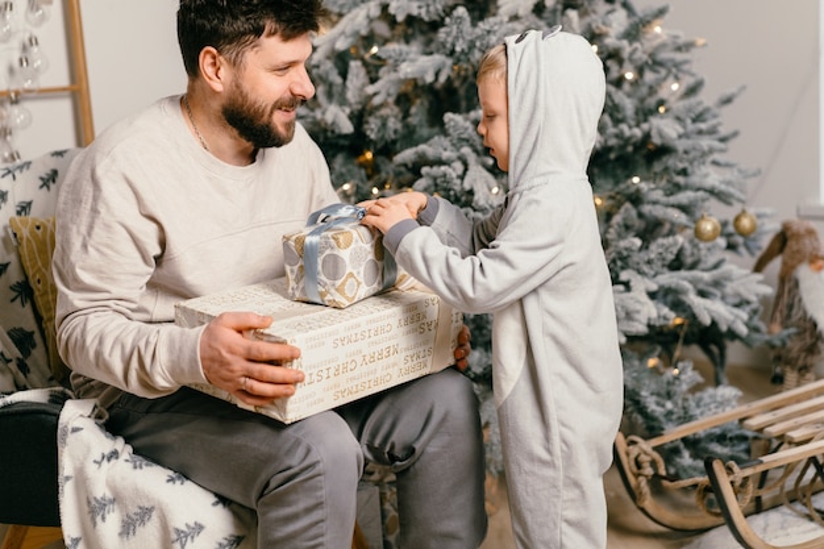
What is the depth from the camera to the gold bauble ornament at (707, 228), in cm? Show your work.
Opposite edges: (706, 214), (706, 242)
True size across the view ≈ 6.6 cm
Size in pixels = 242 − 214 = 28 px
Focal length ≈ 890 px
Distance = focal length × true size / size in pixels = 890 × 6.6 / 28 = 209.8 cm
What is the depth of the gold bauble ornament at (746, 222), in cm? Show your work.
Opposite edges: (736, 232), (754, 215)
True size across the view ≈ 6.5 cm
Size in pixels = √((754 − 736)² + (232 − 215)²) = 25 px
Distance = focal length × true size / size in pixels = 890 × 6.5 / 25 = 231.4 cm
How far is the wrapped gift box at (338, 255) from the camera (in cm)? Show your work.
Opposite edges: (288, 293), (387, 250)
True size across the view ≈ 16.1 cm
Size in pixels = √((387 − 288)² + (293 − 250)²) = 108 px
Distance = focal length × true size / size in pixels = 890 × 16.1 / 108 = 132.7 cm
